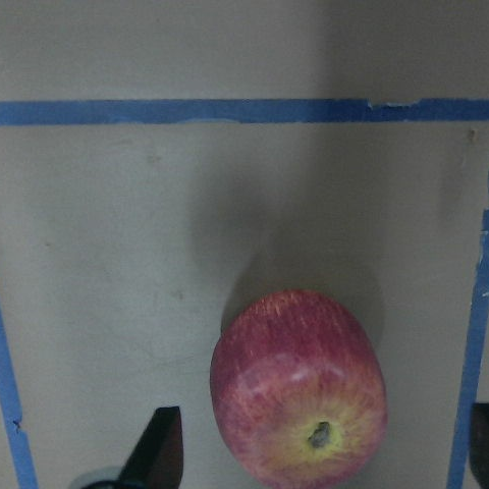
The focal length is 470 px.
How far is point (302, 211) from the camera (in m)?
0.217
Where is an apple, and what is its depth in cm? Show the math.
Location: (300, 406)
Edges: (216, 418), (378, 364)
Apparent span = sqrt((378 - 216)^2 + (418 - 364)^2) = 171 px
True span ≈ 6.8 cm
Distance from the camera = focal length * true span / apparent span = 470 * 6.8 / 171 = 18.7 cm
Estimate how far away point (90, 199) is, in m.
0.207
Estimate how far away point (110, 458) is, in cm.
25.3
